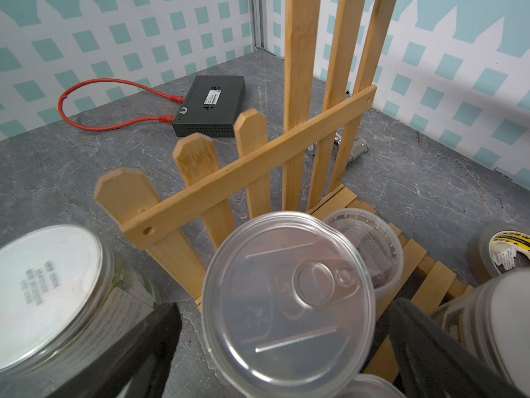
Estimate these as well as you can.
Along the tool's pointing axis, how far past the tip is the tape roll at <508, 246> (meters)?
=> 0.15 meters.
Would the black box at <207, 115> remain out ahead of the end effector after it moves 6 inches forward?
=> Yes.
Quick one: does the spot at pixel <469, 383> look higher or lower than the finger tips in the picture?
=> Lower.
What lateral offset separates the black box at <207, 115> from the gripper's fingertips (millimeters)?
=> Left by 133 millimeters.
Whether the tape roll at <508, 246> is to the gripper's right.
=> Yes.
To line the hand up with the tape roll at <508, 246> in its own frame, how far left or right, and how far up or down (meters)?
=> Right by 0.26 meters, down by 0.08 meters.
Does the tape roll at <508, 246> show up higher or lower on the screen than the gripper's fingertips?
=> Higher.
